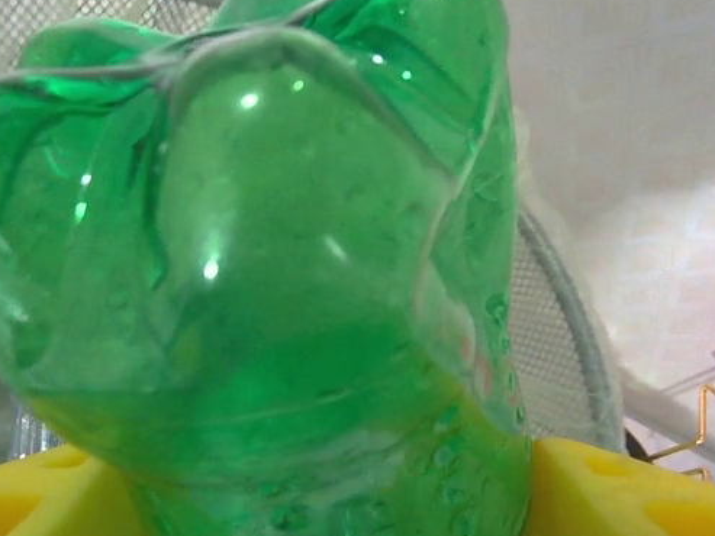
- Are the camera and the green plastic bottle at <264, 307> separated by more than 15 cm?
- Nope.
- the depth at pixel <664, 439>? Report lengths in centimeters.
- Pixel <664, 439> sits about 65.7 cm away.
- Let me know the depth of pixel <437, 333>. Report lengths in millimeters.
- Around 75 mm.
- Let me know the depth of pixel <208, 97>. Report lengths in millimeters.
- The depth is 63 mm.
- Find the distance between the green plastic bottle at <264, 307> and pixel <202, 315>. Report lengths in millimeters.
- I'd say 7 mm.
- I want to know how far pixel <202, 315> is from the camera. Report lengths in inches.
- Somewhere near 2.5 in.
